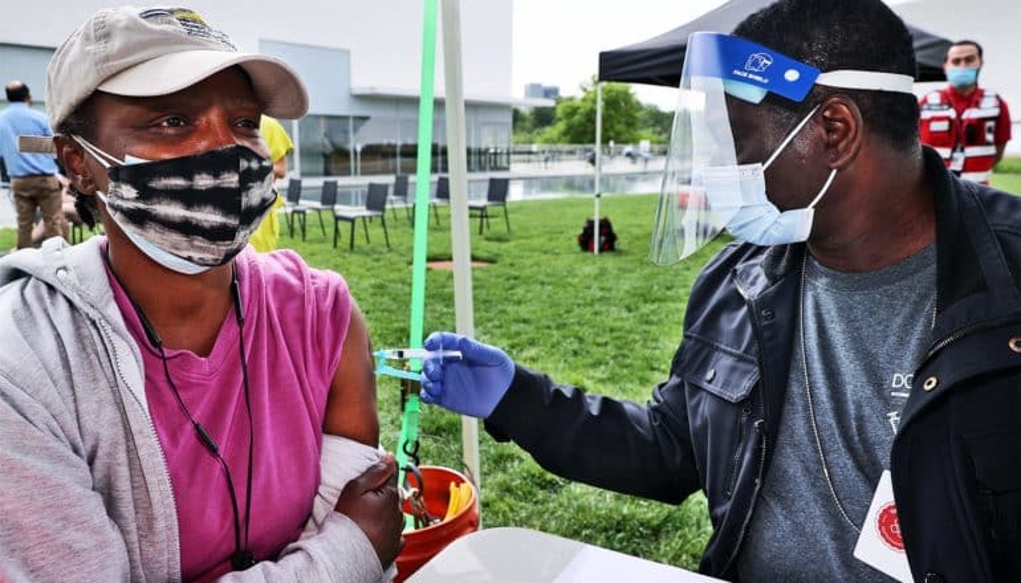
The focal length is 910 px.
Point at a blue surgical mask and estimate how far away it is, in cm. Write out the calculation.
Location: (756, 202)
Endpoints: (700, 178), (812, 220)
Size in pixels = √((812 − 700)² + (220 − 178)²) = 120 px
Physical size ≈ 12.4 cm
Distance = focal length × physical size ÷ size in pixels = 910 × 12.4 ÷ 120 = 94.0 cm
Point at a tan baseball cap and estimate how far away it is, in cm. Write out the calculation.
Location: (158, 61)
Endpoints: (55, 56), (296, 74)
Size in pixels = √((296 − 55)² + (74 − 56)²) = 242 px
Physical size ≈ 20.9 cm
Distance = focal length × physical size ÷ size in pixels = 910 × 20.9 ÷ 242 = 78.6 cm
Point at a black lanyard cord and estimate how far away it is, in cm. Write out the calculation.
Location: (204, 435)
Endpoints: (106, 252), (255, 562)
Size in pixels = √((255 − 106)² + (562 − 252)²) = 344 px
Physical size ≈ 30.6 cm
Distance = focal length × physical size ÷ size in pixels = 910 × 30.6 ÷ 344 = 80.9 cm
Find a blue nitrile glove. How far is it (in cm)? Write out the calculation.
Location: (466, 375)
Endpoints: (422, 363), (509, 386)
Size in pixels = √((509 − 422)² + (386 − 363)²) = 90 px
Physical size ≈ 10.5 cm
Distance = focal length × physical size ÷ size in pixels = 910 × 10.5 ÷ 90 = 106.2 cm
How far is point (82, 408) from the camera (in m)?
0.72
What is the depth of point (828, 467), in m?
0.93
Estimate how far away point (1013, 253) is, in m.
0.86
